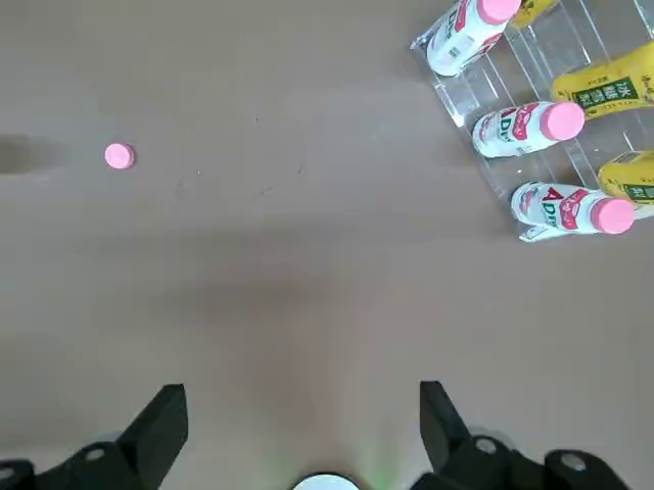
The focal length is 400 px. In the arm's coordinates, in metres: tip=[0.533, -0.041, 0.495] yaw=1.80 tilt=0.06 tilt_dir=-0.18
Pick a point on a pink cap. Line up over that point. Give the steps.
Pink cap: at (562, 119)
Where the gripper would land: (331, 227)
Gap right in the picture ≈ 0.249 m
Gap up in the picture ≈ 0.138 m
Picture right, in the arm's axes = (cos(yaw), sin(yaw)) = (cos(1.80), sin(1.80)) = (-0.227, 0.974)
Picture up, in the arm's axes = (-sin(yaw), cos(yaw)) = (-0.974, -0.227)
Move = gap right × picture right + gap up × picture up = 0.249 × (-0.227, 0.974) + 0.138 × (-0.974, -0.227) = (-0.191, 0.211) m
Target = tip + move = (0.533, -0.041) + (-0.191, 0.211) = (0.342, 0.170) m
Distance to move = √((-0.191)² + 0.211²) = 0.285 m
Already lined up (within 0.02 m)? 0.285 ≥ 0.02, so no
